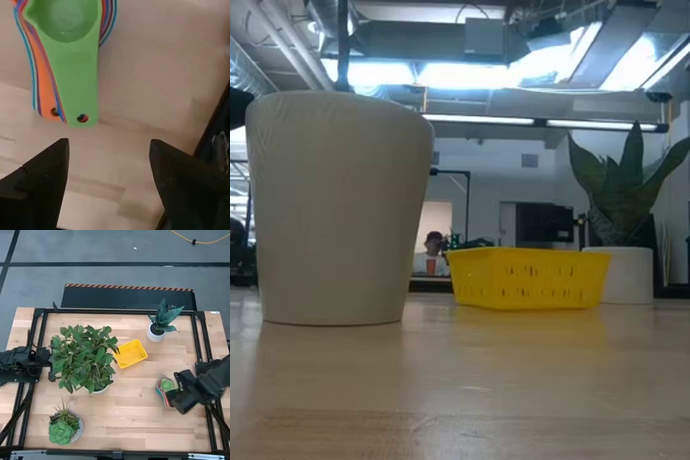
In the wrist camera's image, what's the vertical gap between the measuring cups located at (x=65, y=43) and the gripper's pointing direction? Tell me briefly.
0.044 m up in the wrist view.
How much reach is still needed along the approach axis to get level with the measuring cups located at (x=65, y=43)? Tell me briefly.
I'd say 0.075 m.
How far must I translate sideways so my jaws align with the measuring cups located at (x=65, y=43)? Tell me briefly.
Should be 0.030 m left.
